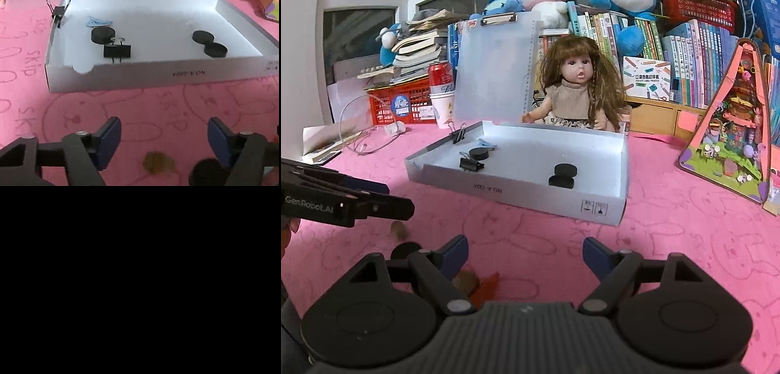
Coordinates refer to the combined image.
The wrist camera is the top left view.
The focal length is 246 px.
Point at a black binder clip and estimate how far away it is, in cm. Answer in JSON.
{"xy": [117, 51], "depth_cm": 29.4}
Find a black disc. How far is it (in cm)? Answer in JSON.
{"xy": [205, 176], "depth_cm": 17.0}
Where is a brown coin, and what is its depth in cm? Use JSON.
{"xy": [158, 162], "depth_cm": 18.8}
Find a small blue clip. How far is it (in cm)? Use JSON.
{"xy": [99, 22], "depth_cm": 36.4}
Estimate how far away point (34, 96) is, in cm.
22.5
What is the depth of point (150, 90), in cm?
25.9
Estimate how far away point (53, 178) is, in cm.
15.6
